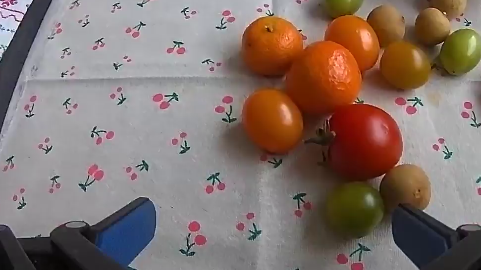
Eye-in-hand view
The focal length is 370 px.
is the red tomato at (366, 148) less than 2 cm across no
Give the horizontal direction the brown fruit at (407, 186) has to move in to be centred in the image. left
